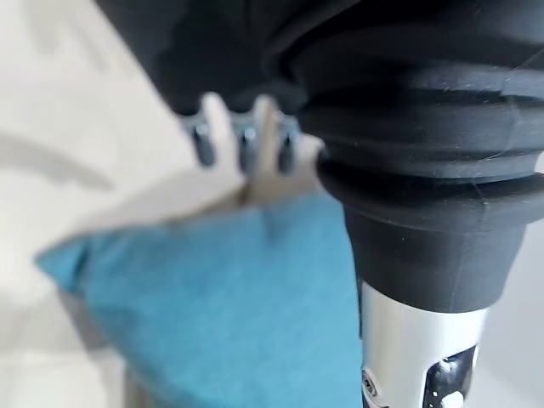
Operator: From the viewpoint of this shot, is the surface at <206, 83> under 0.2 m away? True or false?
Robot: True
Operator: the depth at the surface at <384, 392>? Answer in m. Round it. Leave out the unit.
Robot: 0.09
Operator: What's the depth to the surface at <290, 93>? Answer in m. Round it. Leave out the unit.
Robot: 0.09
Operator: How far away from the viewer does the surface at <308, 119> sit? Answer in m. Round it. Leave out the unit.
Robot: 0.07
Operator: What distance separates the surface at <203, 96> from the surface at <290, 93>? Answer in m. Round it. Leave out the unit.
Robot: 0.03
